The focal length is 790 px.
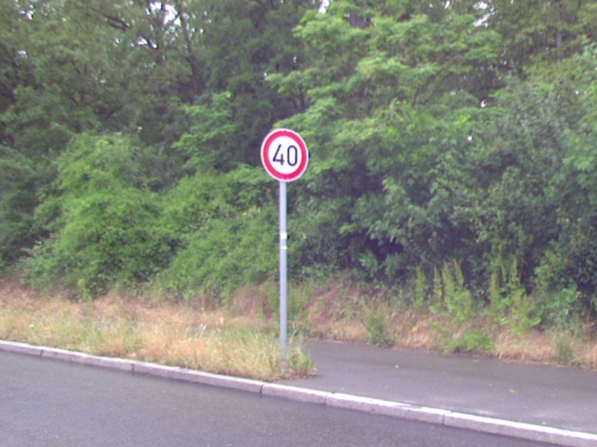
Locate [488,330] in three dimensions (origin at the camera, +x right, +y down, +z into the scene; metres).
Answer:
(3.03, 1.66, 12.32)

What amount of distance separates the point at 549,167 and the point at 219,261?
26.8 ft

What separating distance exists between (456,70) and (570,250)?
25.9 ft

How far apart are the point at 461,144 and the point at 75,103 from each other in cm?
2021

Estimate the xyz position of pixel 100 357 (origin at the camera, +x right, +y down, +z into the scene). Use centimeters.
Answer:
(-259, 173, 1084)

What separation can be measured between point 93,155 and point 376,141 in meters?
11.6

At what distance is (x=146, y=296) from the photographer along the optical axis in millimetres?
19832

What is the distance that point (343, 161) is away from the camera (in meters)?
15.5

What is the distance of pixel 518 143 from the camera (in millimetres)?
13310

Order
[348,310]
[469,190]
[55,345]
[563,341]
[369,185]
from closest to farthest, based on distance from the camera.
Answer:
[563,341] < [55,345] < [469,190] < [348,310] < [369,185]

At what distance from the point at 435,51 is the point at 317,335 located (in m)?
6.30

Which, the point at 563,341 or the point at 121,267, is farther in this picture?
the point at 121,267

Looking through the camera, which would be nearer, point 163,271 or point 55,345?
point 55,345

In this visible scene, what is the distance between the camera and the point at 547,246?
13.2 metres

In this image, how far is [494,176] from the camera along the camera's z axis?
1423 cm

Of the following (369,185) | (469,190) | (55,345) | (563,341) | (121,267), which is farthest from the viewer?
(121,267)

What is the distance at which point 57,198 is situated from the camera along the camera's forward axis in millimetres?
27755

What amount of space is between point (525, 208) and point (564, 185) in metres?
0.85

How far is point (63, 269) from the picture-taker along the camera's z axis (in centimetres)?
2167

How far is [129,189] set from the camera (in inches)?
894

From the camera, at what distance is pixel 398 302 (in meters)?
14.3

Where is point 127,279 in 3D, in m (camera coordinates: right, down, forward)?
(-4.30, 1.39, 20.77)

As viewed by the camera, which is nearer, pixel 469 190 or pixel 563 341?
pixel 563 341
